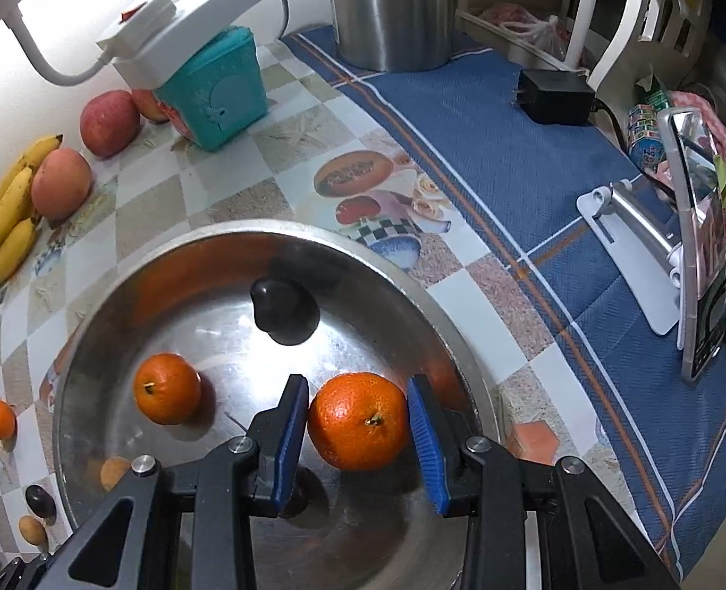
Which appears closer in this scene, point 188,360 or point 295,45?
point 188,360

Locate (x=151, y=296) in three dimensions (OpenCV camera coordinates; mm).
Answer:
(-121, 1, 158)

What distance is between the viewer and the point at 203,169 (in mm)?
221

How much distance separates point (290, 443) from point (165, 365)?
0.294ft

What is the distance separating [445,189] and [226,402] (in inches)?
7.09

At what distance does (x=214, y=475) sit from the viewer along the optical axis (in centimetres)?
6.2

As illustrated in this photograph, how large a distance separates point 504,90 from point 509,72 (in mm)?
52

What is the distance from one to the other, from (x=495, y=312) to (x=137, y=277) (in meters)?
0.20

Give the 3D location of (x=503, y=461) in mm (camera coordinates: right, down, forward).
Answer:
(35, 41, 69)

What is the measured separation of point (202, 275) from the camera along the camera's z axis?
0.538ft

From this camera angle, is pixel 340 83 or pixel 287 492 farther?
pixel 340 83

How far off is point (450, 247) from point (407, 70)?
0.683ft

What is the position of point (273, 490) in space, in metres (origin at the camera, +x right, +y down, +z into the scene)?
(-0.021, 0.046, 0.064)

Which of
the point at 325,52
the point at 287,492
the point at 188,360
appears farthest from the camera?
the point at 325,52

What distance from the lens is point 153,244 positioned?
19.3cm

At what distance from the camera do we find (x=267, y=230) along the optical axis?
15.2 cm

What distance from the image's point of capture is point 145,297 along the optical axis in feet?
0.51

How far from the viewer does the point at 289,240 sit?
0.15m

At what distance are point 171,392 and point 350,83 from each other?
0.28 m

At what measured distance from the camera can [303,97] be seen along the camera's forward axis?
0.820 ft

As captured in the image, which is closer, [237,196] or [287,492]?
[287,492]

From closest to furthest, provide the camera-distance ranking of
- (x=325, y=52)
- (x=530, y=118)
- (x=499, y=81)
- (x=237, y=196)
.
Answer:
(x=237, y=196)
(x=530, y=118)
(x=499, y=81)
(x=325, y=52)

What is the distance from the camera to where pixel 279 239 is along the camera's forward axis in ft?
0.50
